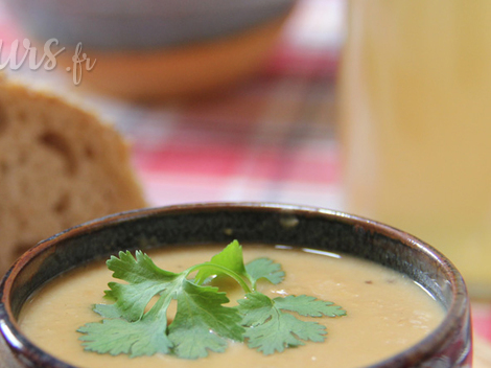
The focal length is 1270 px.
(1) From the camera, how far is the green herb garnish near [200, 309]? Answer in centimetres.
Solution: 29.8 cm.
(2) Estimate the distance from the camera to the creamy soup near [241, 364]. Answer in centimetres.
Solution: Close to 28.2 cm.
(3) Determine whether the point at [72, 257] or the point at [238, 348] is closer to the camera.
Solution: The closer one is the point at [238, 348].
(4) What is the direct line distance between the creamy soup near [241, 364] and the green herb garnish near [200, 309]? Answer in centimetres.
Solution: 2.2 cm
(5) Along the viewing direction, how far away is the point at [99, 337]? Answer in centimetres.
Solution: 29.3 cm from the camera.
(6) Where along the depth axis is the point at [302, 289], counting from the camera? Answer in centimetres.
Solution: Maybe 32.5 cm.
